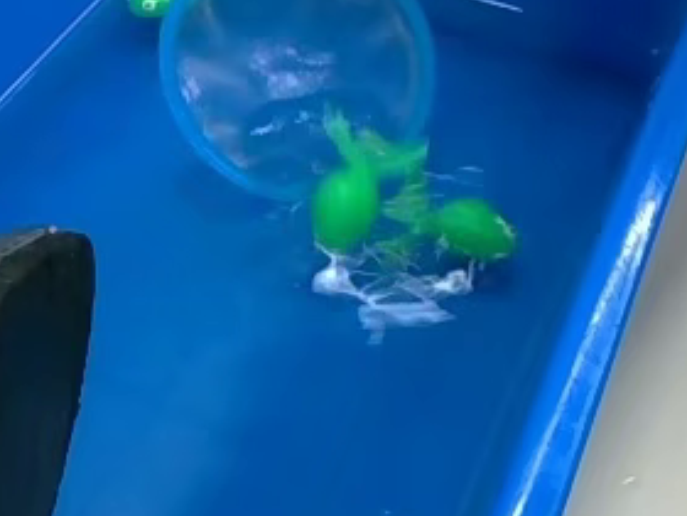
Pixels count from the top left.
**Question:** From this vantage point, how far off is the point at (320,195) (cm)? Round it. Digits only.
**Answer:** 23

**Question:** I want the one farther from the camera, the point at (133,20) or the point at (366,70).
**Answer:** point at (133,20)

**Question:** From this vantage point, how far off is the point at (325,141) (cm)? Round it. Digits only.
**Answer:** 24

